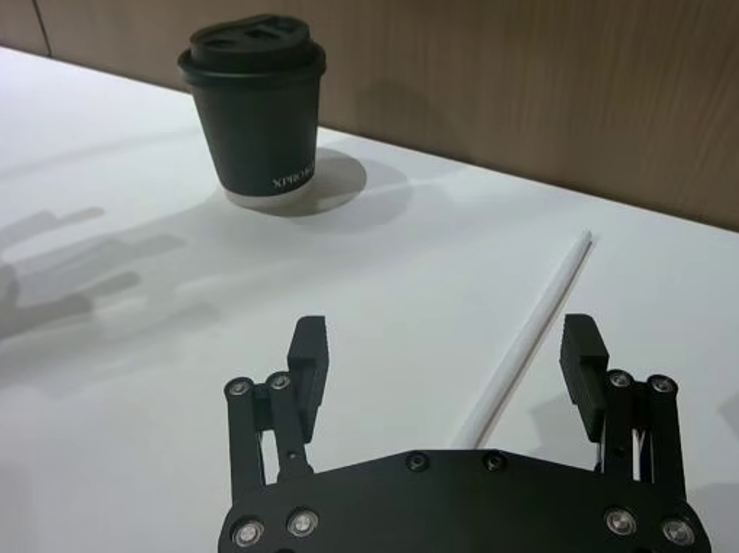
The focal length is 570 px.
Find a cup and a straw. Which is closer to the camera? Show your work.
Cup: at (259, 116), depth ≈ 33.2 cm
Straw: at (535, 321), depth ≈ 30.2 cm
Depths: 30.2 < 33.2
Answer: straw
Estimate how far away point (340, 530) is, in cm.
10.1
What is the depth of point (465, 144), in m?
0.434
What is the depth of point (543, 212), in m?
0.383
